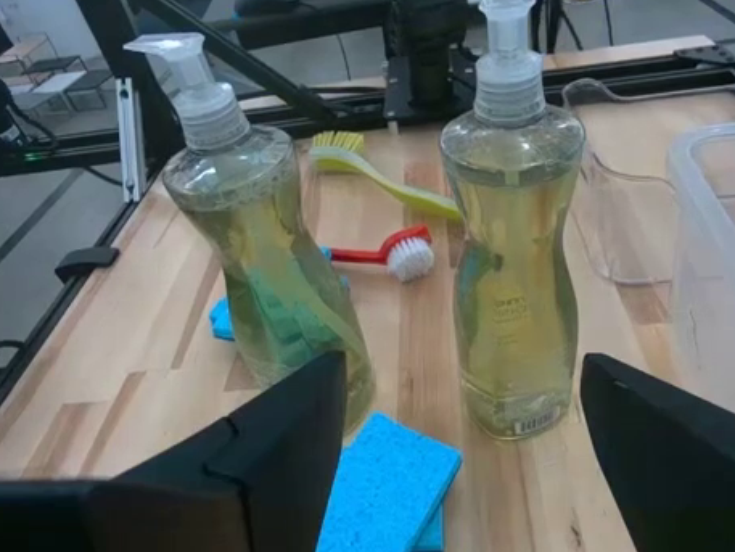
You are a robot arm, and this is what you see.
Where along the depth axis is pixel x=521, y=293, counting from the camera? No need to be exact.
10 in.
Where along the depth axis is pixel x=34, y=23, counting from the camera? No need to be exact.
143 in.
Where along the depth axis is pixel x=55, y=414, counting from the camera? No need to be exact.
16 in.
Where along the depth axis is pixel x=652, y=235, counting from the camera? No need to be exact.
17 in.
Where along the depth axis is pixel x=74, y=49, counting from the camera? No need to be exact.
146 in.
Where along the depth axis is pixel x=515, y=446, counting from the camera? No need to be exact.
13 in.
